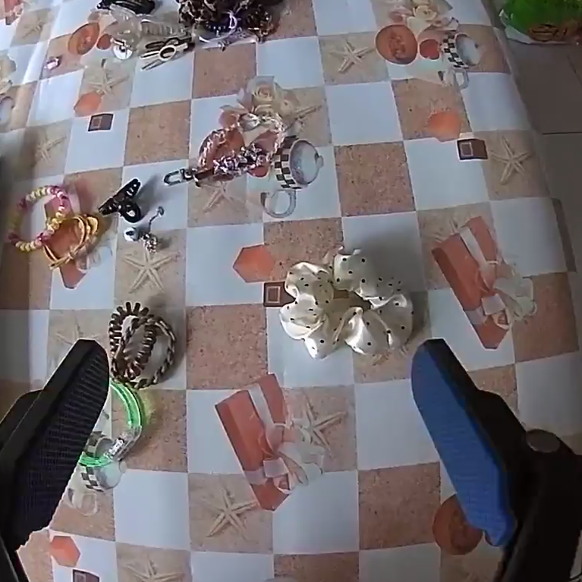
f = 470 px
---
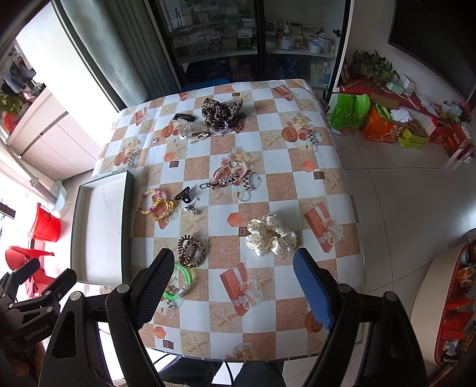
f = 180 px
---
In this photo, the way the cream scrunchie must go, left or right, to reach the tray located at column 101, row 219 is left.
